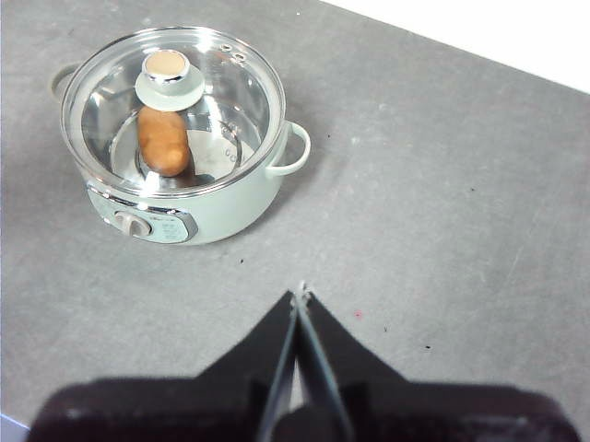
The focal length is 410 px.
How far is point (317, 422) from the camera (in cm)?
8.5
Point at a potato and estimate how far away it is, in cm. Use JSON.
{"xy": [163, 139], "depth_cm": 46.1}
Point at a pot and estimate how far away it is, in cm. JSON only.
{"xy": [220, 216], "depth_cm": 46.0}
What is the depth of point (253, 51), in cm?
49.0
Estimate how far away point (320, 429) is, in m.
0.084
